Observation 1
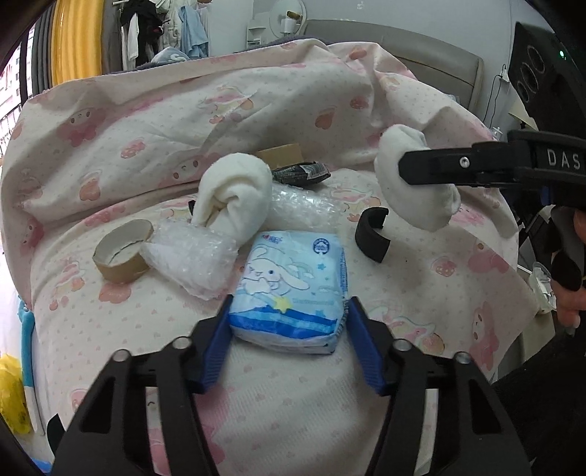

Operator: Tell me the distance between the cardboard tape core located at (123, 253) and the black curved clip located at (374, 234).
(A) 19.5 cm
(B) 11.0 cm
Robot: (A)
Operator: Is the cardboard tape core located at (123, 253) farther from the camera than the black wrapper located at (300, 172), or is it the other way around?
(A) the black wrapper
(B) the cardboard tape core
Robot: (A)
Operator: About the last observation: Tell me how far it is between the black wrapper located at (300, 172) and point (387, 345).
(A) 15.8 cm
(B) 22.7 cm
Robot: (A)
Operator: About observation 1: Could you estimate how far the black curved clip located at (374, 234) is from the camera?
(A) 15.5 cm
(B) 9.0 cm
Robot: (A)
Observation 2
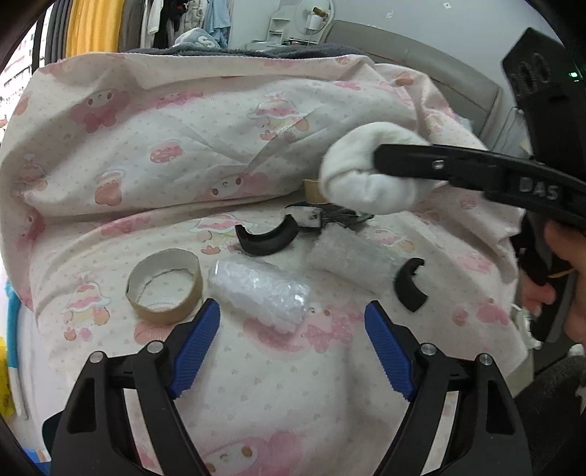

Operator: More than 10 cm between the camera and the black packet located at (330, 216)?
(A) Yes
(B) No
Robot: (A)
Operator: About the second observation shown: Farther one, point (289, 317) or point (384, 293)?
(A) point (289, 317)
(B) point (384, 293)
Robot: (B)
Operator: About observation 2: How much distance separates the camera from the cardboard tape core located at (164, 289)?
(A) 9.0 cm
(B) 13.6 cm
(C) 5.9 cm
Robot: (B)
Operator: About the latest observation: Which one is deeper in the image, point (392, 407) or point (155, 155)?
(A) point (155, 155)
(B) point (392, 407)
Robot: (A)
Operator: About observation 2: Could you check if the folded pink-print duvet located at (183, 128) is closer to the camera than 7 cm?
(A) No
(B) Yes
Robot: (A)
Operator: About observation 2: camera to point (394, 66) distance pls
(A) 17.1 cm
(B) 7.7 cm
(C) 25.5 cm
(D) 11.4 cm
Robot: (C)
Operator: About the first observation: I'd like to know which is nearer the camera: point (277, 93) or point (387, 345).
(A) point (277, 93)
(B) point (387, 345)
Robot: (B)
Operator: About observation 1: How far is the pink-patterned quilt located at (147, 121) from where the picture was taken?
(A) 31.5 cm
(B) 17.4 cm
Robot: (B)
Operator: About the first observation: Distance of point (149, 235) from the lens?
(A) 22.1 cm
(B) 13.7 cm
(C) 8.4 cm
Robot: (B)
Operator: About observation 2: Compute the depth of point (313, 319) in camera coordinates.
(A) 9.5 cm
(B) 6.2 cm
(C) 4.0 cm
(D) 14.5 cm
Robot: (D)
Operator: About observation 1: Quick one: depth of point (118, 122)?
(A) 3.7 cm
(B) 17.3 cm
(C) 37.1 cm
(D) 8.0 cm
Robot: (B)
